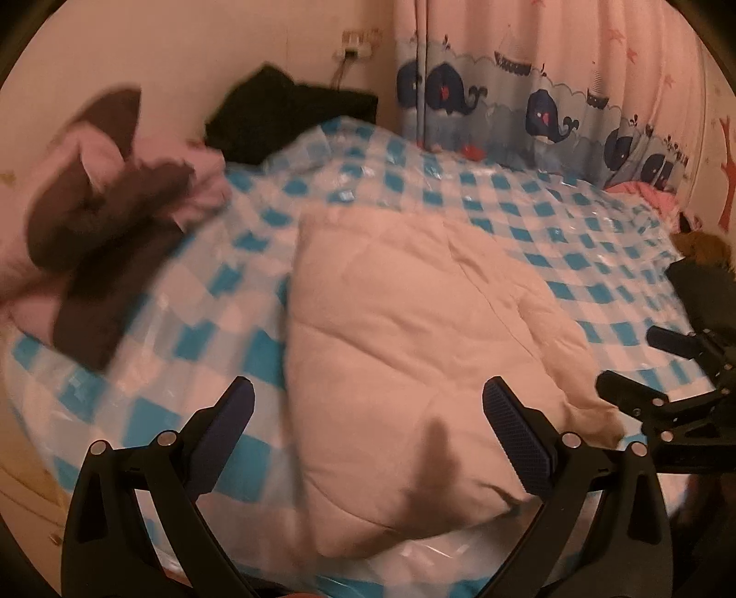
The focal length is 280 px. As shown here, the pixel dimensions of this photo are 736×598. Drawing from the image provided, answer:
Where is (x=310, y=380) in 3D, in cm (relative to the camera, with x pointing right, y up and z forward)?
(-3.5, -5.1, 17.4)

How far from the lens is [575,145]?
0.810 m

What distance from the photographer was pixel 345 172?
0.650 metres

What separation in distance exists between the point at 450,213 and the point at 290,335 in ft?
1.848

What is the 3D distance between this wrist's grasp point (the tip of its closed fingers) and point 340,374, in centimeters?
4.1

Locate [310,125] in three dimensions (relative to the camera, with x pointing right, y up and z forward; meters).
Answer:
(-0.156, 0.499, 0.694)

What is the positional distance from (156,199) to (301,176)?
0.445 m

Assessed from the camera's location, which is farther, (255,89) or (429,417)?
(255,89)

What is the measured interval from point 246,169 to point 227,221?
31.3cm

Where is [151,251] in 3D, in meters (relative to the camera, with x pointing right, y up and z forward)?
(-0.237, 0.054, 0.246)

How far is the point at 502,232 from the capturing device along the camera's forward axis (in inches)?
23.75

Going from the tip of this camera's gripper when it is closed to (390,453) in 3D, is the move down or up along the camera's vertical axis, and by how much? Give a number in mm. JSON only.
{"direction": "down", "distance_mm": 45}

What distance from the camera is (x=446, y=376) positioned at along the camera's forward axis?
0.168m

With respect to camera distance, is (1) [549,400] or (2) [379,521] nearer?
(2) [379,521]

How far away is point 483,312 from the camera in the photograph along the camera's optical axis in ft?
0.658

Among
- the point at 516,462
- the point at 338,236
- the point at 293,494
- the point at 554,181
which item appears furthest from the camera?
the point at 554,181

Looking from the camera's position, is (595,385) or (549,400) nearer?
(595,385)

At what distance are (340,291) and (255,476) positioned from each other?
0.523 feet

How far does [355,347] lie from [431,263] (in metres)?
0.095

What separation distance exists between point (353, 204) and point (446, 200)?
261 mm

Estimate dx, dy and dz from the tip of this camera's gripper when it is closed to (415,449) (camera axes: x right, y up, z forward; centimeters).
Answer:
(2.6, -4.3, 0.3)

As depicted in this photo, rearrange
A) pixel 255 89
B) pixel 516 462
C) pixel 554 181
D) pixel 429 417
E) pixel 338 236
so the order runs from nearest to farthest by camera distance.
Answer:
pixel 516 462, pixel 429 417, pixel 338 236, pixel 255 89, pixel 554 181

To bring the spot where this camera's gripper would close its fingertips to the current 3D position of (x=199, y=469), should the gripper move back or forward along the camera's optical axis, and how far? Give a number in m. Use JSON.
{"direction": "back", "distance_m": 0.073}

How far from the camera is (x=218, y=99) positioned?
1.963 ft

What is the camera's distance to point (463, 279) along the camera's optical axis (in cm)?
22.0

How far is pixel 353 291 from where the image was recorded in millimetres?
197

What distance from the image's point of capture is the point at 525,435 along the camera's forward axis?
0.070 meters
